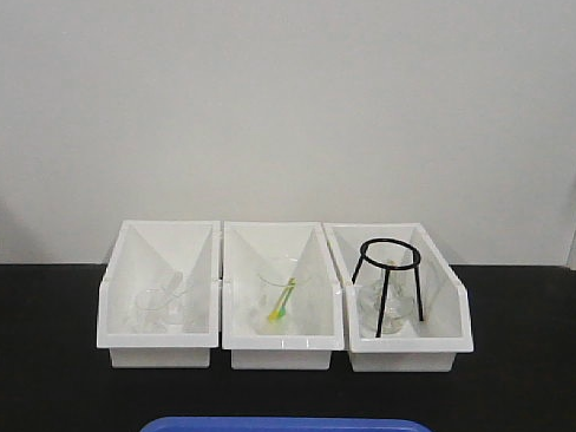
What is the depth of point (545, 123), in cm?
91.3
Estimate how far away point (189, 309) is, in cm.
89.0
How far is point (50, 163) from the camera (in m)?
0.940
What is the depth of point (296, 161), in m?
0.938
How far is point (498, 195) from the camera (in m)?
0.973
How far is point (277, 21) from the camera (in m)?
0.850
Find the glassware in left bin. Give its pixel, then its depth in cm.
(170, 309), 87.9 cm
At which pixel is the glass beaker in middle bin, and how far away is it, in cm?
(281, 280), 92.9 cm
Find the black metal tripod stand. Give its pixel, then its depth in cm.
(364, 246), 90.9 cm
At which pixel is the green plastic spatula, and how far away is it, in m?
(282, 313), 0.847 m
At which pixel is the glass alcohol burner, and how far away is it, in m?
(371, 276), 0.939 m
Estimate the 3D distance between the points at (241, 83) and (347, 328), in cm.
40.0
